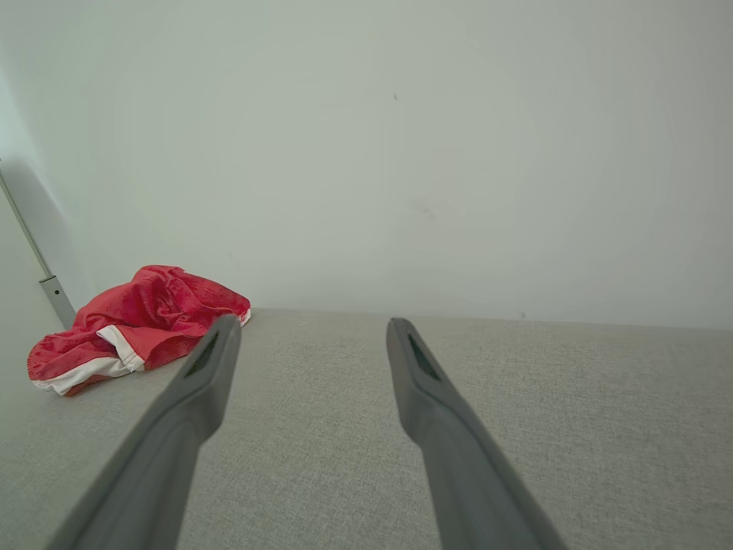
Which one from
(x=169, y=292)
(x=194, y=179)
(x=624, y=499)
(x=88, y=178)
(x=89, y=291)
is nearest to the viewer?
(x=624, y=499)

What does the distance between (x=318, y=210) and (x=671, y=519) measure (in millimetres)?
581

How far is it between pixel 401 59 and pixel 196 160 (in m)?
0.44

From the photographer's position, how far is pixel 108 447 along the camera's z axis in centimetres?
28.5

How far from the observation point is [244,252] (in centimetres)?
77.2

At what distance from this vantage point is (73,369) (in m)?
0.37

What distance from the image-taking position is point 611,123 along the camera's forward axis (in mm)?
470

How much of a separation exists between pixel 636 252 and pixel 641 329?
0.719 ft

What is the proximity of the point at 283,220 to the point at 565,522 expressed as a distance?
617 millimetres

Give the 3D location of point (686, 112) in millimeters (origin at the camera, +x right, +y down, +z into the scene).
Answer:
(337, -171, 440)

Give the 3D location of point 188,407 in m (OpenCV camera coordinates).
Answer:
(-0.038, 0.028, 0.075)

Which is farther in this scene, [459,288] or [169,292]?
[459,288]

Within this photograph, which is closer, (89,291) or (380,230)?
(380,230)

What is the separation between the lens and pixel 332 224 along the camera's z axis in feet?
2.17

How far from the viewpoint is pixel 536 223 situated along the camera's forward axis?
1.769 ft

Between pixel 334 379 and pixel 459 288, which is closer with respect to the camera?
pixel 334 379

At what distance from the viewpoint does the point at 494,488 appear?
6.5 centimetres

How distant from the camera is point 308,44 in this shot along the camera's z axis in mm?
570

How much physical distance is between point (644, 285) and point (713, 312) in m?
0.08

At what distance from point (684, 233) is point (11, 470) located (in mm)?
751

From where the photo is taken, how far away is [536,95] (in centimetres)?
48.9

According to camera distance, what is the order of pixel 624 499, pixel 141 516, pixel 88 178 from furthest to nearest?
1. pixel 88 178
2. pixel 624 499
3. pixel 141 516

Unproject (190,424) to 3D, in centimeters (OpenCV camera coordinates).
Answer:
(-3.7, 3.1, 7.3)
